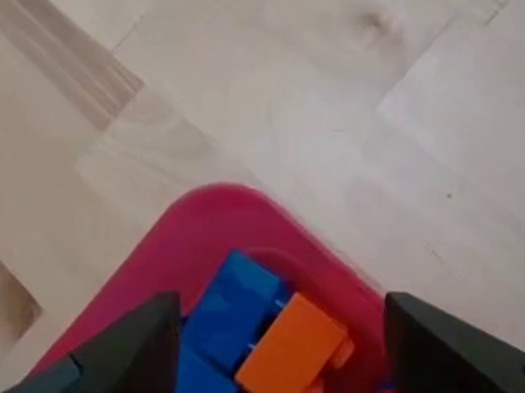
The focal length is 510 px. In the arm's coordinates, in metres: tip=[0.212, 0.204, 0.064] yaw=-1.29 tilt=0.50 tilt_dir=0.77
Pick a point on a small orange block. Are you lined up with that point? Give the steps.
Small orange block: at (302, 343)
Spot straight below the gripper: (303, 297)
Error right in the picture ≈ -0.001 m
Error up in the picture ≈ -0.013 m
Picture right, in the arm's axes = (cos(yaw), sin(yaw)) = (cos(-1.29), sin(-1.29)) = (0.277, -0.961)
Picture up, in the arm's axes = (-sin(yaw), cos(yaw)) = (0.961, 0.277)
Move = error right × picture right + error up × picture up = -0.001 × (0.277, -0.961) + (-0.013) × (0.961, 0.277) = (-0.013, -0.003) m
Target = tip + move = (0.212, 0.204) + (-0.013, -0.003) = (0.199, 0.201) m
Length of the move = √((-0.013)² + (-0.003)²) = 0.013 m
Lined up (within 0.02 m)? 0.013 < 0.02, so yes
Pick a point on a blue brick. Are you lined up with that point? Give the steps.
Blue brick: at (242, 299)
Spot straight below the gripper: (303, 297)
Error right in the picture ≈ -0.018 m
Error up in the picture ≈ -0.001 m
Picture right, in the arm's axes = (cos(yaw), sin(yaw)) = (cos(-1.29), sin(-1.29)) = (0.277, -0.961)
Picture up, in the arm's axes = (-sin(yaw), cos(yaw)) = (0.961, 0.277)
Move = error right × picture right + error up × picture up = -0.018 × (0.277, -0.961) + (-0.001) × (0.961, 0.277) = (-0.006, 0.017) m
Target = tip + move = (0.212, 0.204) + (-0.006, 0.017) = (0.206, 0.221) m
Length of the move = √((-0.006)² + 0.017²) = 0.018 m
Lined up (within 0.02 m)? 0.018 < 0.02, so yes
